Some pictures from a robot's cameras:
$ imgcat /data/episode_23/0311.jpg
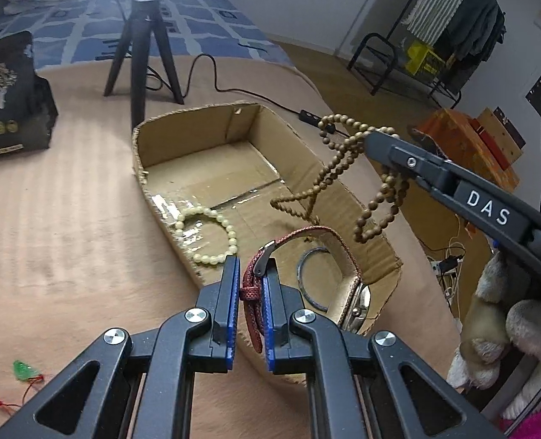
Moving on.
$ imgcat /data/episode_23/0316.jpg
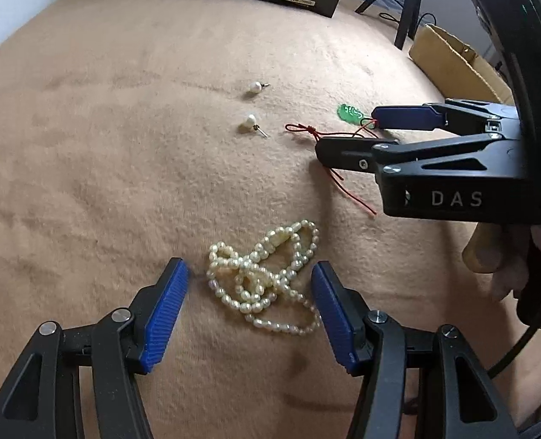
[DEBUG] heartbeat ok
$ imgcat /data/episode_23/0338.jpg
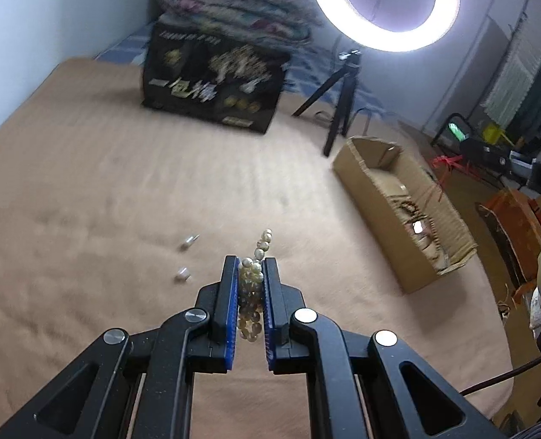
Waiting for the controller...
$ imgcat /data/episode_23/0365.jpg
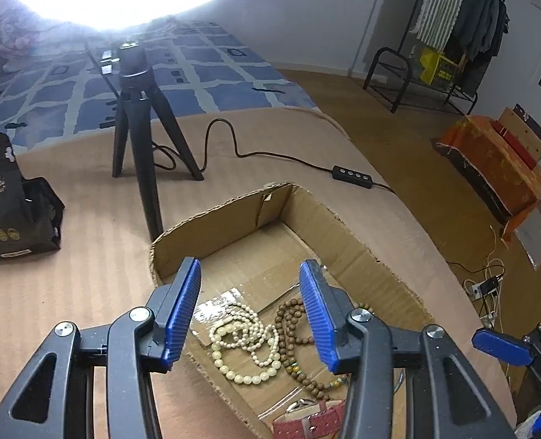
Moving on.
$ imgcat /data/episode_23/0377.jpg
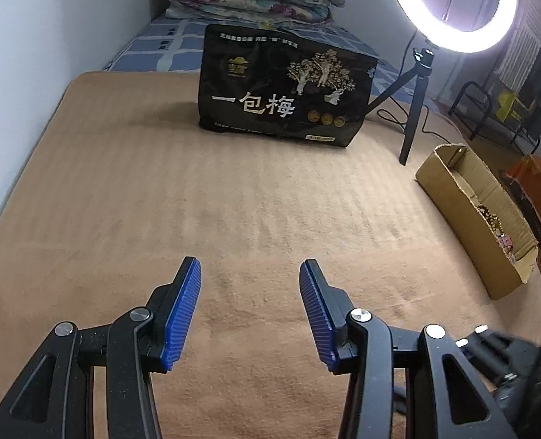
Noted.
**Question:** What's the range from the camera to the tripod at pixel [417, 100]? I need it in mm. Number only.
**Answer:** 364

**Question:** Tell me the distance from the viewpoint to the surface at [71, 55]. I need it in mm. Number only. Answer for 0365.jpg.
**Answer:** 567

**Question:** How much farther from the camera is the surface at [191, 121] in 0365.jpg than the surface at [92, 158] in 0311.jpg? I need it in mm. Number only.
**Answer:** 168

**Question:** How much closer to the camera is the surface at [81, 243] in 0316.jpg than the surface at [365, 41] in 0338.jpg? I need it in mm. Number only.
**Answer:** 249

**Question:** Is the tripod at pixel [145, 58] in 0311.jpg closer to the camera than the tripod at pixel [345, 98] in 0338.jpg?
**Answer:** yes

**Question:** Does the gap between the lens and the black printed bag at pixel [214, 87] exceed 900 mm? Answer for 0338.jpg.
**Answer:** no

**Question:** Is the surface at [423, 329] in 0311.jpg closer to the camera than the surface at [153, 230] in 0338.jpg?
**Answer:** no

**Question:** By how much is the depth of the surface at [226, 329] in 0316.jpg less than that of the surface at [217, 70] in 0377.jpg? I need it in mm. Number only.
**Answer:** 178

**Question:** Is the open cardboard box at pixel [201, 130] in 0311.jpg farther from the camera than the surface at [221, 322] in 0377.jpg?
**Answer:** yes

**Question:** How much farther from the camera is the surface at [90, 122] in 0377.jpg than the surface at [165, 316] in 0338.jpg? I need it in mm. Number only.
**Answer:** 87

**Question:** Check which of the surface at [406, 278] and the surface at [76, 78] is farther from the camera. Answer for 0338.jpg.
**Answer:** surface at [76, 78]

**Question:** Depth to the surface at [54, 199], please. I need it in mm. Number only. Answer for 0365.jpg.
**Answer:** 226

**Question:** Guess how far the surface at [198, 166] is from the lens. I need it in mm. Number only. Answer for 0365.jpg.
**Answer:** 328

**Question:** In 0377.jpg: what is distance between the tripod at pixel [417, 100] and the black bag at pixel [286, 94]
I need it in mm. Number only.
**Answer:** 239

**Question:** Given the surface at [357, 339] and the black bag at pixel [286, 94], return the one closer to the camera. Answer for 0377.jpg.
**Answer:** surface at [357, 339]

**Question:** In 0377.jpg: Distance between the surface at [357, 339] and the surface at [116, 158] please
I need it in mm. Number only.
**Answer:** 317

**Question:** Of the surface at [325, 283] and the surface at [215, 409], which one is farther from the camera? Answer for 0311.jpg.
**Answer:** surface at [325, 283]

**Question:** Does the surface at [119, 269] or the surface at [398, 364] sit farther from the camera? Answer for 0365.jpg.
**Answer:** surface at [119, 269]

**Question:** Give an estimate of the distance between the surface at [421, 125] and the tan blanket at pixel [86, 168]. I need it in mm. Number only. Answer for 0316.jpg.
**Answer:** 226

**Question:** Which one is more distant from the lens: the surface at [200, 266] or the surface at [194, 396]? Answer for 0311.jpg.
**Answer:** surface at [200, 266]

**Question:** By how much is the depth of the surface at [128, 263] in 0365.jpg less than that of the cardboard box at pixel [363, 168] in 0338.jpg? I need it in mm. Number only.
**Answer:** 119

